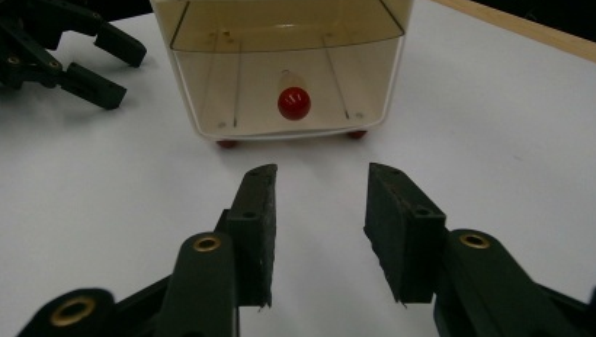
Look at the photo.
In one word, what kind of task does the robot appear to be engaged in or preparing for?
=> Manipulation.
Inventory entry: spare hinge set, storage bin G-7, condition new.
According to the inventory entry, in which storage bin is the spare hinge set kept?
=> The spare hinge set is kept in storage bin G-7.
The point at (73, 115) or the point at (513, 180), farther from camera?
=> point at (73, 115)
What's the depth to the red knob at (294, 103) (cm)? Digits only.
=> 17.3
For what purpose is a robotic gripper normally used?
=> A robotic gripper is normally used to grasp, hold and move objects.
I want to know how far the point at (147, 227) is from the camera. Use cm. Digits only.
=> 17.9
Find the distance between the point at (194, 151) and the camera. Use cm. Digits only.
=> 22.1
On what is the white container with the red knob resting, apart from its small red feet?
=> On the white tabletop.
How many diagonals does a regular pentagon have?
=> A regular pentagon has five diagonals.
